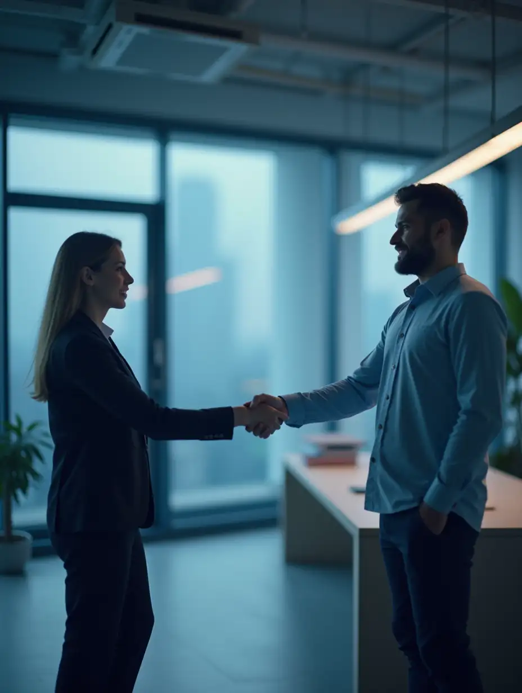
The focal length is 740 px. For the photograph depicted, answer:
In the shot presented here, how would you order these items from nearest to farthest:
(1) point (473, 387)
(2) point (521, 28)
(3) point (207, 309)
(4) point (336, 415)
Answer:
(1) point (473, 387), (4) point (336, 415), (2) point (521, 28), (3) point (207, 309)

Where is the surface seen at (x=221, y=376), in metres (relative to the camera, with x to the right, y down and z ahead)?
(-0.28, 0.21, 5.26)

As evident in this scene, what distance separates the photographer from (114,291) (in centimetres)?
208

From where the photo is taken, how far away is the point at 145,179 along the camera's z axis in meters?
4.89

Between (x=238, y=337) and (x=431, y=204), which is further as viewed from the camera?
(x=238, y=337)

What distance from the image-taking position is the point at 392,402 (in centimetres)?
201

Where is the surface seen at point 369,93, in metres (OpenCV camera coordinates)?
(0.77, -1.79, 5.25)

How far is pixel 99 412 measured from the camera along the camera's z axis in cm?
190

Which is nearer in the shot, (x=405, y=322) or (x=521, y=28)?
(x=405, y=322)

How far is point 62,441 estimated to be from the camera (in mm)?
1900

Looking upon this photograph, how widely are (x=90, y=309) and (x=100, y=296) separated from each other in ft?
0.15

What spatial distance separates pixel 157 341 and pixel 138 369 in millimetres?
226

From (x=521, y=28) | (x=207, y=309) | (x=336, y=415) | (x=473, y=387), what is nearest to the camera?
(x=473, y=387)

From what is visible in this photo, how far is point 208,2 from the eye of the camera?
3922 mm

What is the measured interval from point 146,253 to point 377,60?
1883 mm

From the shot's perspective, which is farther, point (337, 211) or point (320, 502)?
point (337, 211)

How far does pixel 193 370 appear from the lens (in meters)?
5.17

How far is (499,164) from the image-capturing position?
6176mm

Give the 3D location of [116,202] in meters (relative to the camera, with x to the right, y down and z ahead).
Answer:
(-0.93, -0.92, 4.73)

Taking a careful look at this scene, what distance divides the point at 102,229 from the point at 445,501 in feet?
11.5

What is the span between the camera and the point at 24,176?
4531 mm

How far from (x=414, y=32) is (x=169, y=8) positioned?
170 centimetres

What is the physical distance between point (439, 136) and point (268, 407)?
4.16 meters
